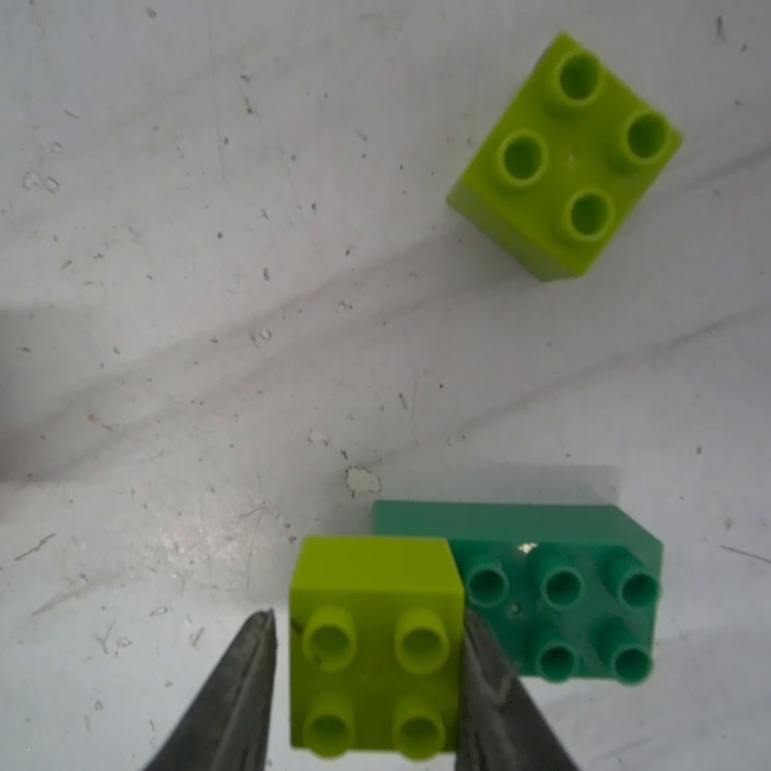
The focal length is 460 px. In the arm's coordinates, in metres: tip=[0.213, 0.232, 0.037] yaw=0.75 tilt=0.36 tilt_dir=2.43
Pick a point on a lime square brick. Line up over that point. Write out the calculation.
Lime square brick: at (374, 646)
Where the gripper would land: (370, 635)
Error right in the picture ≈ 0.001 m
Error up in the picture ≈ 0.009 m, after correcting for the viewing angle (in raw pixels, the point is below the landing spot)
Picture right, in the arm's axes = (cos(yaw), sin(yaw)) = (cos(0.75), sin(0.75)) = (0.732, 0.682)
Picture up, in the arm's axes = (-sin(yaw), cos(yaw)) = (-0.682, 0.732)
Move = error right × picture right + error up × picture up = 0.001 × (0.732, 0.682) + 0.009 × (-0.682, 0.732) = (-0.005, 0.007) m
Target = tip + move = (0.213, 0.232) + (-0.005, 0.007) = (0.208, 0.239) m
Length of the move = √((-0.005)² + 0.007²) = 0.009 m
Lined up to begin with (within 0.02 m)? 0.009 < 0.02, so yes
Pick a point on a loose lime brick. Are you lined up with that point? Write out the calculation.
Loose lime brick: at (565, 157)
Where the gripper would land: (370, 635)
Error right in the picture ≈ 0.037 m
Error up in the picture ≈ 0.091 m
Picture right, in the arm's axes = (cos(yaw), sin(yaw)) = (cos(0.75), sin(0.75)) = (0.732, 0.682)
Picture up, in the arm's axes = (-sin(yaw), cos(yaw)) = (-0.682, 0.732)
Move = error right × picture right + error up × picture up = 0.037 × (0.732, 0.682) + 0.091 × (-0.682, 0.732) = (-0.035, 0.092) m
Target = tip + move = (0.213, 0.232) + (-0.035, 0.092) = (0.178, 0.324) m
Length of the move = √((-0.035)² + 0.092²) = 0.098 m
Lined up (within 0.02 m)? 0.098 ≥ 0.02, so no
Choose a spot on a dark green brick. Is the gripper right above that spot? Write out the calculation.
Dark green brick: at (560, 589)
Where the gripper would land: (370, 635)
Error right in the picture ≈ 0.040 m
Error up in the picture ≈ 0.008 m
Picture right, in the arm's axes = (cos(yaw), sin(yaw)) = (cos(0.75), sin(0.75)) = (0.732, 0.682)
Picture up, in the arm's axes = (-sin(yaw), cos(yaw)) = (-0.682, 0.732)
Move = error right × picture right + error up × picture up = 0.040 × (0.732, 0.682) + 0.008 × (-0.682, 0.732) = (0.024, 0.033) m
Target = tip + move = (0.213, 0.232) + (0.024, 0.033) = (0.237, 0.265) m
Length of the move = √(0.024² + 0.033²) = 0.041 m
Lined up (within 0.02 m)? 0.041 ≥ 0.02, so no
